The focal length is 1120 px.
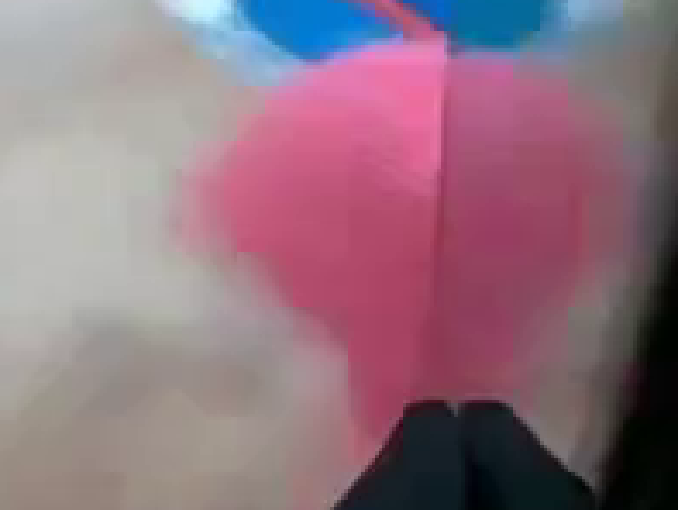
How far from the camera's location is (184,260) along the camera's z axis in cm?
28.6

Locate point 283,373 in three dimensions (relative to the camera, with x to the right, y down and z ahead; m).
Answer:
(-0.013, 0.029, 0.273)

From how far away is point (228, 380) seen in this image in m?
0.26

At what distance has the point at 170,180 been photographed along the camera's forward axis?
0.31m

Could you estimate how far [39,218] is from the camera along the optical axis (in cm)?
26.8

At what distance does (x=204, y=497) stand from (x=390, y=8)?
0.17 m

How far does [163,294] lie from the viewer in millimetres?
272

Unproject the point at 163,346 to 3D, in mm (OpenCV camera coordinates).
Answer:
(-40, 21, 261)

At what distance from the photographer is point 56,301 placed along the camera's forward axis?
0.25 m

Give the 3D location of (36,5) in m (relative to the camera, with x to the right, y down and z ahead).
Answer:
(-0.086, -0.071, 0.326)

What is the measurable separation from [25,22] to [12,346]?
117mm

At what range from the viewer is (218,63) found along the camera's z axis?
14.28 inches

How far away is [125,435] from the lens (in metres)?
0.24

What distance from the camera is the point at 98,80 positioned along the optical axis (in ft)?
1.04

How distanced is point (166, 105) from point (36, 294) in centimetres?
9.8
